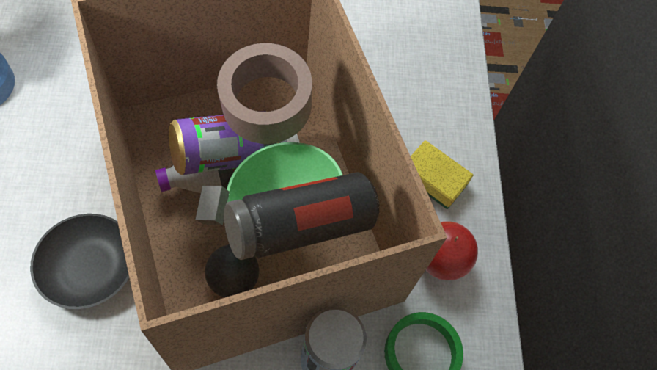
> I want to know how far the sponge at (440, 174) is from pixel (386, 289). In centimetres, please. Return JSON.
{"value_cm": 21.9}
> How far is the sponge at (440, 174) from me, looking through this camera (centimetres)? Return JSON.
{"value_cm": 86.0}
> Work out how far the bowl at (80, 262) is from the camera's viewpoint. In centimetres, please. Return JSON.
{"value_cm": 78.8}
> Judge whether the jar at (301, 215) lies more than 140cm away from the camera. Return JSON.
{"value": false}
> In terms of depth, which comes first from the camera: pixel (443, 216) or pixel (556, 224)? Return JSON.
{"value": "pixel (443, 216)"}
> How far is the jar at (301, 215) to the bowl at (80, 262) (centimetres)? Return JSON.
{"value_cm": 35.2}
